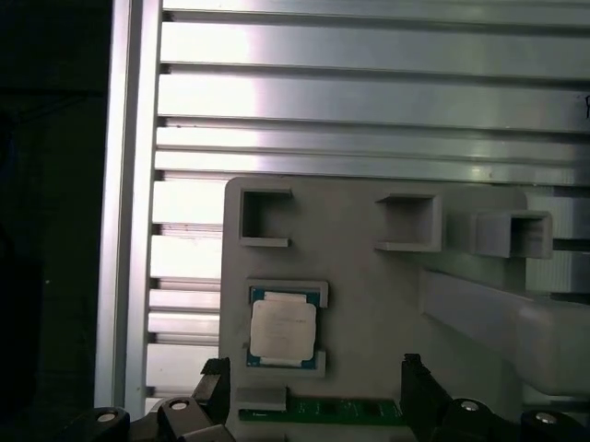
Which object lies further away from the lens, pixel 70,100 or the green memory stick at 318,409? Pixel 70,100 is the more distant one.
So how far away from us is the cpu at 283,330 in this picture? Depth: 24.5 cm.
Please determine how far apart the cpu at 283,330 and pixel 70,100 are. About 117.2 cm apart.
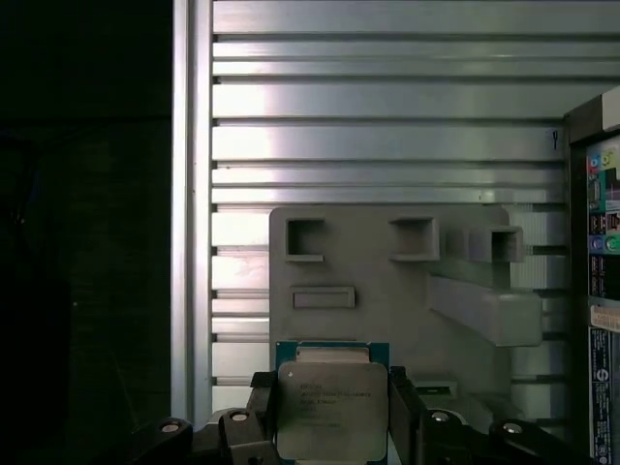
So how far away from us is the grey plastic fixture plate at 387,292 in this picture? Depth: 34.7 cm.
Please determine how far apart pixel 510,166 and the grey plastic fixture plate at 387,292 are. About 16.5 cm apart.
